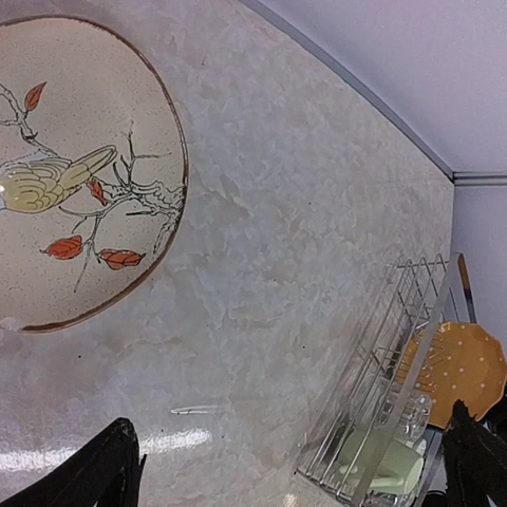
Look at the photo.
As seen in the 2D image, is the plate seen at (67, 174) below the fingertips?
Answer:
no
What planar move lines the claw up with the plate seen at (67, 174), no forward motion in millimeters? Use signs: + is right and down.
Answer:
(-140, -42)
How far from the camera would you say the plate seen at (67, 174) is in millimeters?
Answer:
207
